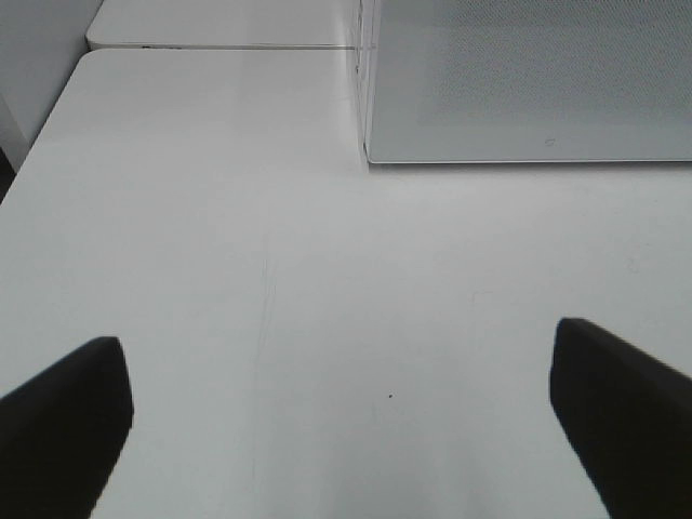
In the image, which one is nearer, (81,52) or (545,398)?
(545,398)

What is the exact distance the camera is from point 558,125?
51.4 cm

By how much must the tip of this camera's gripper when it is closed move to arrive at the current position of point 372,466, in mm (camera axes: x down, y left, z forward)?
(121, -19, 234)

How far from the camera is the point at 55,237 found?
48.2 cm

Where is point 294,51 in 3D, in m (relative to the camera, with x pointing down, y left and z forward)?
(-0.242, 0.065, 0.704)

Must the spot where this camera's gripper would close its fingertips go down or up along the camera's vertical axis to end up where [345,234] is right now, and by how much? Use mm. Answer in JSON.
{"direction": "up", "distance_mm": 33}

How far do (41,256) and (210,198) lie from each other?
15.2cm

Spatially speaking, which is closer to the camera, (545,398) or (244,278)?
(545,398)

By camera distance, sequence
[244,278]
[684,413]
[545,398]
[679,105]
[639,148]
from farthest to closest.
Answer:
[639,148]
[679,105]
[244,278]
[545,398]
[684,413]

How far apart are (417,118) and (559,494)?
1.055ft

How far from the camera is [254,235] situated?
0.49m

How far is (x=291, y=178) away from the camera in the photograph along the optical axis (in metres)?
0.54

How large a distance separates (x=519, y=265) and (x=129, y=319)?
33.0cm

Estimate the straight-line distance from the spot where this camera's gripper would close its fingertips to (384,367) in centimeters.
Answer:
29.2

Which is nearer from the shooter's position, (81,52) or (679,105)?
(679,105)

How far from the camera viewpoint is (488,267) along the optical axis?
46.9cm

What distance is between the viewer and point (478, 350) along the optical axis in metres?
0.41

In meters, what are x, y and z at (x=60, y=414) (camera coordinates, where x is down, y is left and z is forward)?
(0.031, 0.049, 0.094)

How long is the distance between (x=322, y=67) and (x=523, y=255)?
0.36m

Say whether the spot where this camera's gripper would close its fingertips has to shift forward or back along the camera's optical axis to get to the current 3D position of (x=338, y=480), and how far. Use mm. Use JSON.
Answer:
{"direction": "forward", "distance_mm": 227}

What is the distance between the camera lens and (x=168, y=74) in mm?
661

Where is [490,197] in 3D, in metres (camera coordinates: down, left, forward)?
(-0.038, -0.144, 0.527)

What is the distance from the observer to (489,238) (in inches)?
19.32

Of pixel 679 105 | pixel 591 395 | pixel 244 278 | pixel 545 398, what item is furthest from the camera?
pixel 679 105

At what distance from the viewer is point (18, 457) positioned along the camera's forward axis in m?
0.08

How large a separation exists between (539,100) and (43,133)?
20.07 inches

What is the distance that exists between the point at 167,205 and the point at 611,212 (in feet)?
1.40
